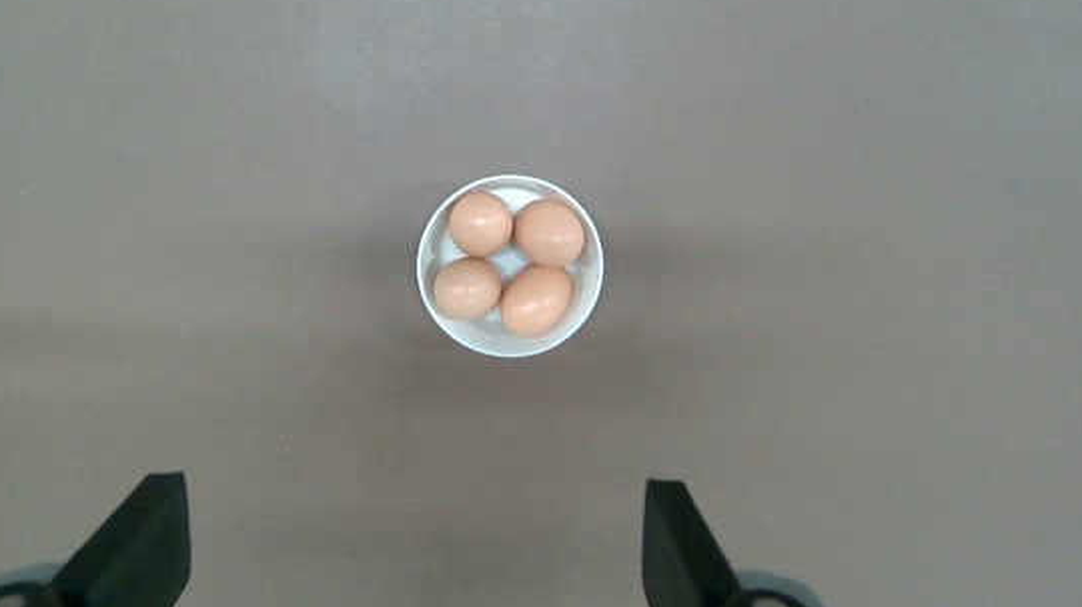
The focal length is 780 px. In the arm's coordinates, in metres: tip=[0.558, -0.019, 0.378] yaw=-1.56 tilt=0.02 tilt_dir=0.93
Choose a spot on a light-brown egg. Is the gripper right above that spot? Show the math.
Light-brown egg: at (465, 285)
Spot straight below the gripper: (460, 252)
Error right in the picture ≈ 0.004 m
Error up in the picture ≈ -0.020 m
Picture right, in the arm's axes = (cos(yaw), sin(yaw)) = (cos(-1.56), sin(-1.56)) = (0.011, -1.000)
Picture up, in the arm's axes = (-sin(yaw), cos(yaw)) = (1.000, 0.011)
Move = error right * picture right + error up * picture up = 0.004 * (0.011, -1.000) + (-0.020) * (1.000, 0.011) = (-0.020, -0.004) m
New position = tip + move = (0.558, -0.019) + (-0.020, -0.004) = (0.538, -0.023) m
Distance to move = sqrt((-0.020)^2 + (-0.004)^2) = 0.02040 m
Lined up (within 0.02 m)? 0.02040 >= 0.02, so no
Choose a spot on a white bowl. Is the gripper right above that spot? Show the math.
White bowl: at (483, 335)
Spot straight below the gripper: (460, 252)
Error right in the picture ≈ 0.014 m
Error up in the picture ≈ -0.056 m
Picture right, in the arm's axes = (cos(yaw), sin(yaw)) = (cos(-1.56), sin(-1.56)) = (0.011, -1.000)
Picture up, in the arm's axes = (-sin(yaw), cos(yaw)) = (1.000, 0.011)
Move = error right * picture right + error up * picture up = 0.014 * (0.011, -1.000) + (-0.056) * (1.000, 0.011) = (-0.056, -0.015) m
New position = tip + move = (0.558, -0.019) + (-0.056, -0.015) = (0.502, -0.034) m
Distance to move = sqrt((-0.056)^2 + (-0.015)^2) = 0.058 m
Lined up (within 0.02 m)? 0.058 >= 0.02, so no
